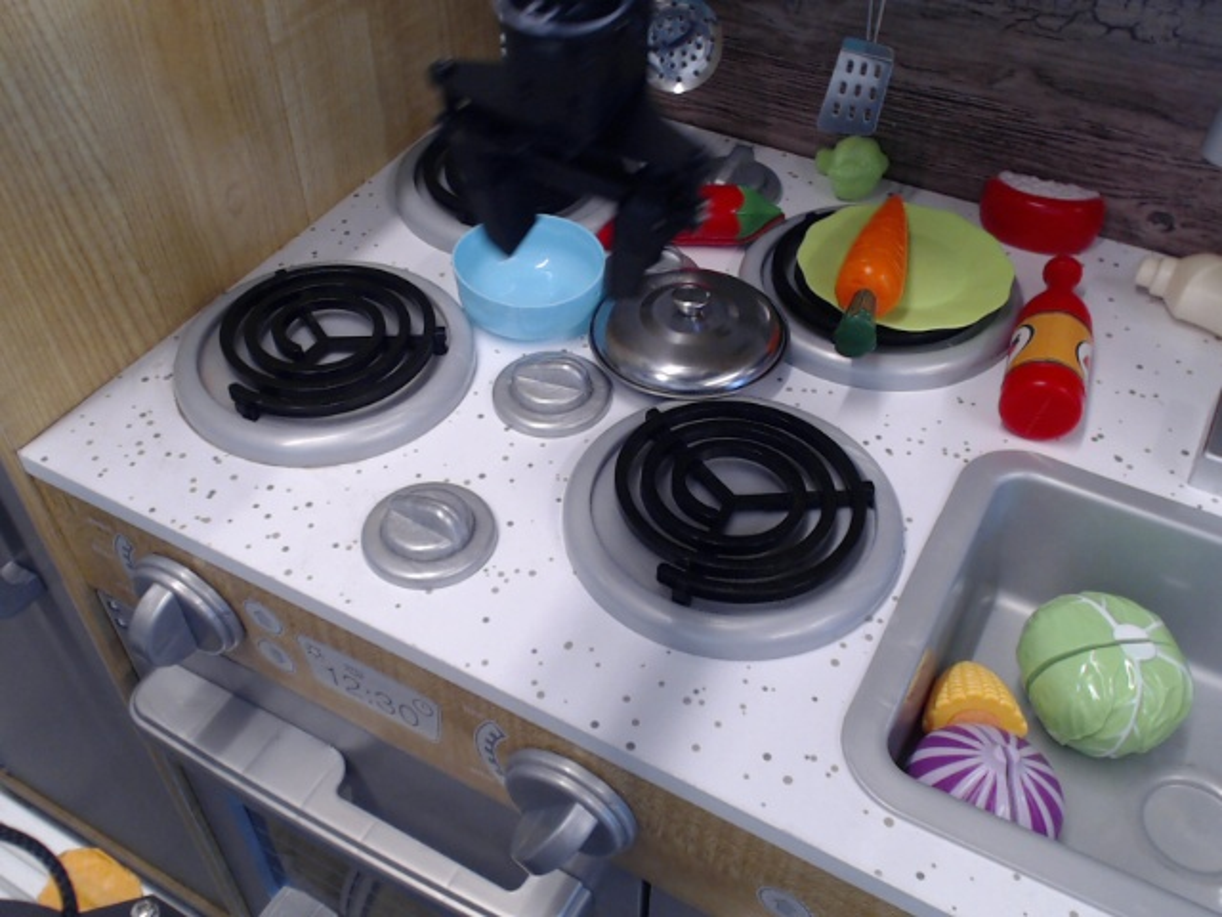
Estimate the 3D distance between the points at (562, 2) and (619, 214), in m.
0.07
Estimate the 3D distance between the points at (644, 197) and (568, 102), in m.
0.04
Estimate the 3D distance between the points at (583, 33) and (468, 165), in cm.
8.0
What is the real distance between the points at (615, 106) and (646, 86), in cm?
1.8
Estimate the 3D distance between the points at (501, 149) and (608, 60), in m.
0.06
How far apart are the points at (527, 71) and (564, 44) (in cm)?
1.9
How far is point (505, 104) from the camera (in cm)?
38.2
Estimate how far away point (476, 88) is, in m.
0.39
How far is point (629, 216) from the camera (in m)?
0.38
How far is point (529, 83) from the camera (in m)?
0.36
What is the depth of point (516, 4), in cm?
33.8
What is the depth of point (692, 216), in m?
0.38
